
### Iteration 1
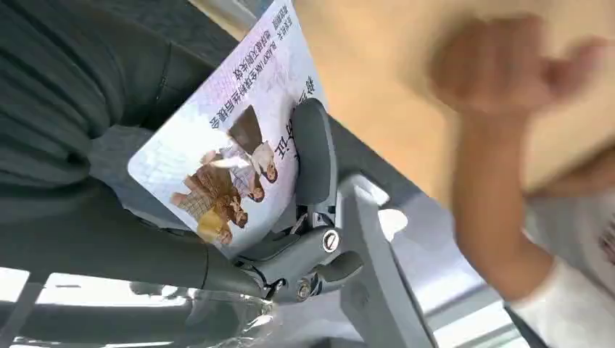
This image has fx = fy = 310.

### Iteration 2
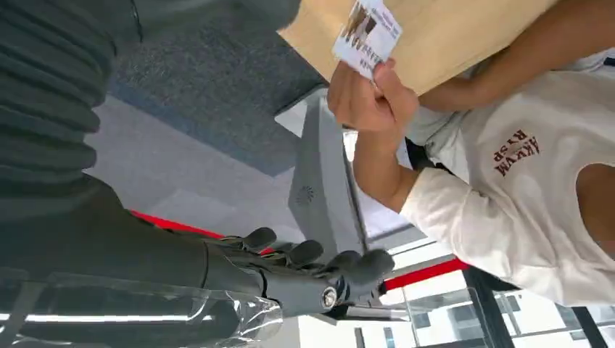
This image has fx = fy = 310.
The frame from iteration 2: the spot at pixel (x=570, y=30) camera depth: 0.43 m.
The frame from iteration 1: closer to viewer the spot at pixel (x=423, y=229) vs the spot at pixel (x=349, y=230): The spot at pixel (x=349, y=230).
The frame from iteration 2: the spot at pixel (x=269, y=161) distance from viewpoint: 2.05 m.
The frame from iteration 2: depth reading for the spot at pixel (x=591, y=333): 2.12 m.
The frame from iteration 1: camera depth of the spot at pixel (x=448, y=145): 0.39 m.
